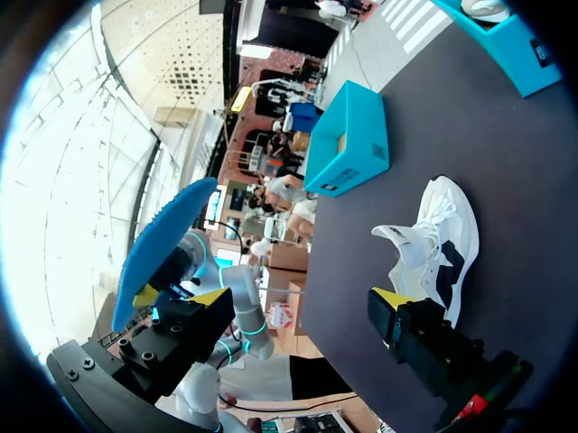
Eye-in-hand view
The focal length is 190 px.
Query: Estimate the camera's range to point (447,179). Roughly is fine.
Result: 24 cm.
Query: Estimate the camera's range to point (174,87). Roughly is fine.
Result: 390 cm.
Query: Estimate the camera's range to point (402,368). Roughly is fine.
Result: 27 cm.
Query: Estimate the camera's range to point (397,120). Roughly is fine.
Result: 43 cm.
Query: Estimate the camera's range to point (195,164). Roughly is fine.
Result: 558 cm.
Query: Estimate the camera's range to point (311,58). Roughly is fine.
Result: 400 cm.
